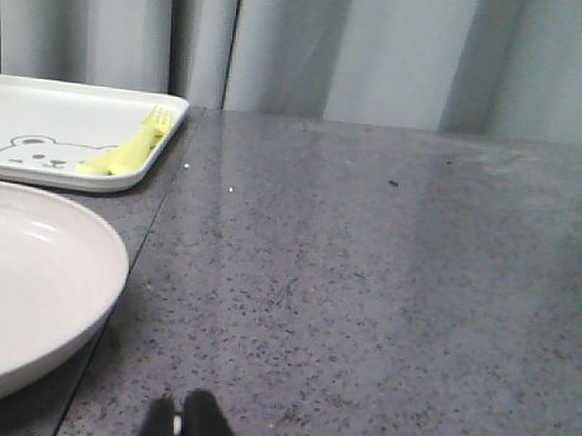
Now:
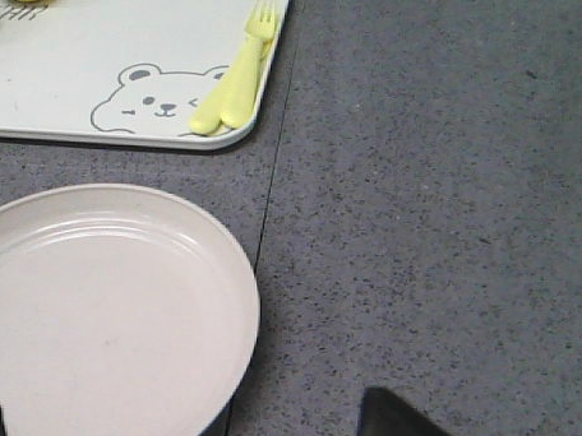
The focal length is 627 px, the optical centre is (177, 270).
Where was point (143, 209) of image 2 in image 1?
[14, 210]
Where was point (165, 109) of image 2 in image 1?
[54, 163]
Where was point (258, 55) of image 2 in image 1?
[150, 140]
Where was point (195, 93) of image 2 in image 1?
[87, 157]
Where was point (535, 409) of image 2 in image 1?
[418, 398]
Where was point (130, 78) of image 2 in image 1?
[23, 142]
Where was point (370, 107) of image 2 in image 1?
[253, 186]
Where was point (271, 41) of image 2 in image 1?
[163, 136]
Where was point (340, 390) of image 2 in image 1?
[209, 371]
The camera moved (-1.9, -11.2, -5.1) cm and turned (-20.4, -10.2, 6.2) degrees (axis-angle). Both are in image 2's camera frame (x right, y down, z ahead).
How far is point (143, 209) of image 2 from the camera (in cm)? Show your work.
In image 1: (14, 210)
Lens distortion: small
Corrected for the turn = (14, 210) rotated by (20.4, 10.2, -6.2) degrees = (101, -14)
Disparity in y = -14 - 209 = -223 px
Pixels from centre = -14 - 270 = -284 px
Depth = (focal length * move down - pixels from centre * move ahead) / disparity = (627 * (-11.2) - (-284) * (-5.1)) / (-223) = (-7022.4 - 1448.4) / (-223) = -8470.8 / (-223) = 38.0 cm
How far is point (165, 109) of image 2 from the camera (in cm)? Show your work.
In image 1: (54, 163)
Lens distortion: small
Corrected for the turn = (54, 163) rotated by (20.4, 10.2, -6.2) degrees = (134, -78)
Disparity in y = -78 - 109 = -187 px
Pixels from centre = -78 - 270 = -348 px
Depth = (focal length * move down - pixels from centre * move ahead) / disparity = (627 * (-11.2) - (-348) * (-5.1)) / (-187) = (-7022.4 - 1774.8) / (-187) = -8797.2 / (-187) = 47.0 cm
